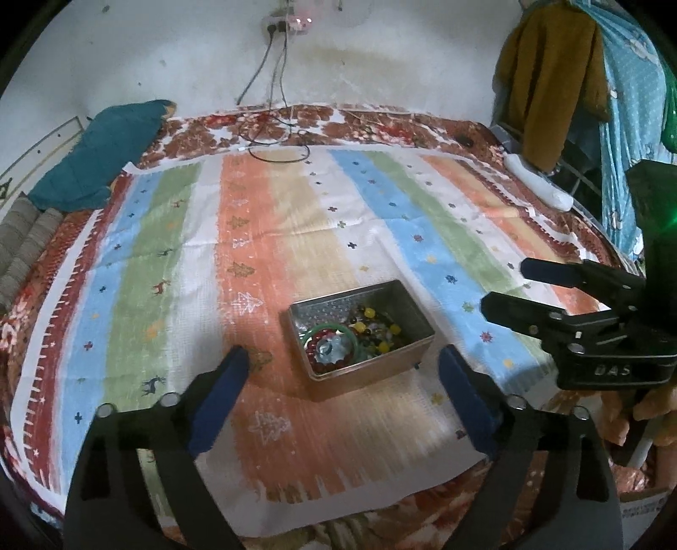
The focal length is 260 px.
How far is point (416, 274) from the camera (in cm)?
41.5
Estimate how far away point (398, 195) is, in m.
0.591
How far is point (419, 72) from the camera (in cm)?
88.2
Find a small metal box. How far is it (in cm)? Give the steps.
Pixel: (391, 298)
Opposite edges: (351, 290), (375, 381)
Apparent size = √((375 - 351)² + (381 - 290)²) = 94 px
Physical size ≈ 10.7 cm
Depth = focal length × physical size / apparent size = 260 × 10.7 / 94 = 29.6 cm
